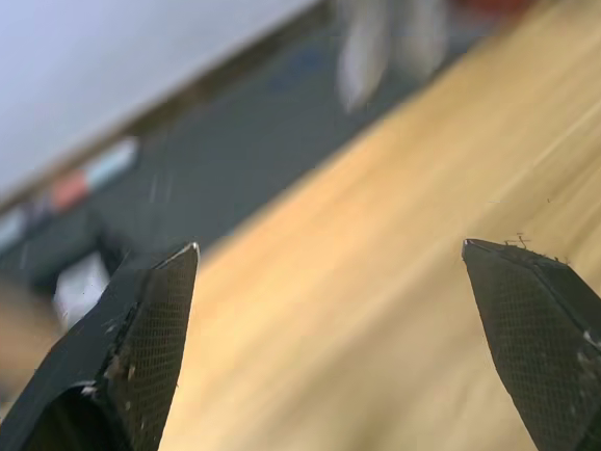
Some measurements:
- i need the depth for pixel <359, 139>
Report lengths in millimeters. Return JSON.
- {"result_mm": 299}
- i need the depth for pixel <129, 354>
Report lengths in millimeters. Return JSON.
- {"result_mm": 62}
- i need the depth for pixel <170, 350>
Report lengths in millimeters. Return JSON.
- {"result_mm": 79}
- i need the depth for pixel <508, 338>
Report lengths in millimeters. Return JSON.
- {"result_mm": 83}
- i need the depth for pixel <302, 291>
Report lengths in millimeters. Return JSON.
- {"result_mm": 259}
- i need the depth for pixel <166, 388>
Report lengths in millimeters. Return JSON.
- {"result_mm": 77}
